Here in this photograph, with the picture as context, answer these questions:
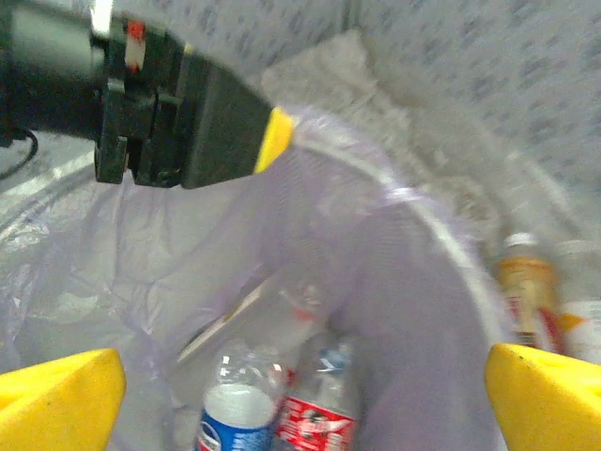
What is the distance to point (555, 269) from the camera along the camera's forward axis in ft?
1.393

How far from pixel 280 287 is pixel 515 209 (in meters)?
0.383

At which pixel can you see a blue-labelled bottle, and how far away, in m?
(235, 418), 0.266 m

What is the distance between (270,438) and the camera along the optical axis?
0.290 meters

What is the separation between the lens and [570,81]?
1.578ft

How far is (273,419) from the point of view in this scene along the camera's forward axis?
0.284m

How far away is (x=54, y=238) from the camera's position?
206mm

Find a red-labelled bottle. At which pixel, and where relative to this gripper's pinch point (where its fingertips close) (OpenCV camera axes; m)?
(319,423), offset (0.013, 0.120, 0.194)

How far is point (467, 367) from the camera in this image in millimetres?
177

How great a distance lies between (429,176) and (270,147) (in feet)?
1.352

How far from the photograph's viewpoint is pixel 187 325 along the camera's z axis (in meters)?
0.329

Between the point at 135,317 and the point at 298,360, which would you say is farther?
the point at 298,360

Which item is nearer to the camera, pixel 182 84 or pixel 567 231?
pixel 182 84

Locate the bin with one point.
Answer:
[441,235]

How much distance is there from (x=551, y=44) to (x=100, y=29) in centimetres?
55.0

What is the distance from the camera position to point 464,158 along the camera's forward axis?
22.24 inches

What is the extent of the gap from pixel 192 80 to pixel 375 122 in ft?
1.610

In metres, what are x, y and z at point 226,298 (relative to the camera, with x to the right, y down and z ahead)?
(-0.068, 0.065, 0.332)

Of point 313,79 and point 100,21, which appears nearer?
point 100,21

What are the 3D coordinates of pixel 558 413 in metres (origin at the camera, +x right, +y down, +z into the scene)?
(0.049, 0.036, 0.069)
